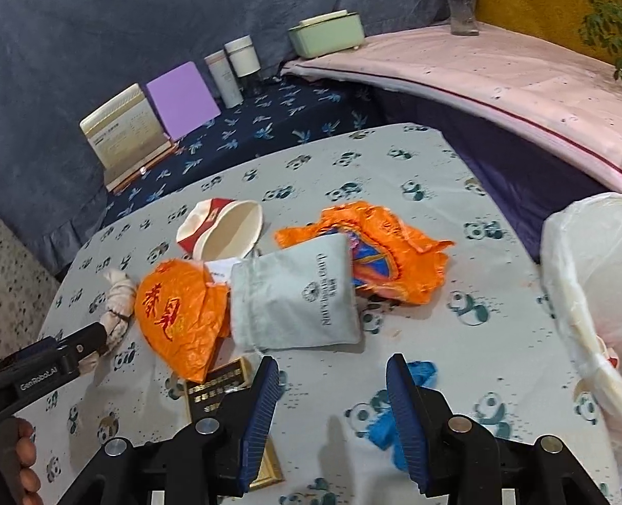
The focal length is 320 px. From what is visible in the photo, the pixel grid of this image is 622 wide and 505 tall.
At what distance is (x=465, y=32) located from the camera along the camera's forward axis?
0.754 meters

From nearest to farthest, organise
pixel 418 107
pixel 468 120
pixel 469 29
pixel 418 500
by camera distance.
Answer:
pixel 418 500 → pixel 468 120 → pixel 418 107 → pixel 469 29

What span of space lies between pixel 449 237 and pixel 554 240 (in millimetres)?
90

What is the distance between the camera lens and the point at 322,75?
709 mm

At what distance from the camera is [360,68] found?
57.9cm

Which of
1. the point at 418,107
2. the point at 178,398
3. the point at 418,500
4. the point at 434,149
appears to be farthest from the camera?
the point at 418,107

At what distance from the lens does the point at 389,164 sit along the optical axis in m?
0.350

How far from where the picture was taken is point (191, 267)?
26.0 centimetres

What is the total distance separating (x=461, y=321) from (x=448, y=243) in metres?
0.057

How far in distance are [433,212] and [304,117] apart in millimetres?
500

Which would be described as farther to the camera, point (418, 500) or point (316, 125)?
point (316, 125)

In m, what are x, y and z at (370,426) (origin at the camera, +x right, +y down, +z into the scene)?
(0.034, 0.103, 0.166)

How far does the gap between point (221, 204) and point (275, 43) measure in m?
0.797

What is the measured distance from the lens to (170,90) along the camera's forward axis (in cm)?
79.7

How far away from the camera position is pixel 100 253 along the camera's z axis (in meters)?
0.462

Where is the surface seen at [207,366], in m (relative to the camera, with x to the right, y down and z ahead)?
(-0.077, 0.082, 0.214)

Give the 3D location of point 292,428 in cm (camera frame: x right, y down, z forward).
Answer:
(-1.3, 11.1, 18.0)

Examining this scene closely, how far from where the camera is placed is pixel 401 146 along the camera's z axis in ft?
1.229

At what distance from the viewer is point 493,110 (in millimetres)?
344

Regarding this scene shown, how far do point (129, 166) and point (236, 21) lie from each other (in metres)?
0.529

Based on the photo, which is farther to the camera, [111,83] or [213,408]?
[111,83]

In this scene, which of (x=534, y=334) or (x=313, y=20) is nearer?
(x=534, y=334)

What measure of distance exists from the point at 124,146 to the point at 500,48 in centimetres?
106.0
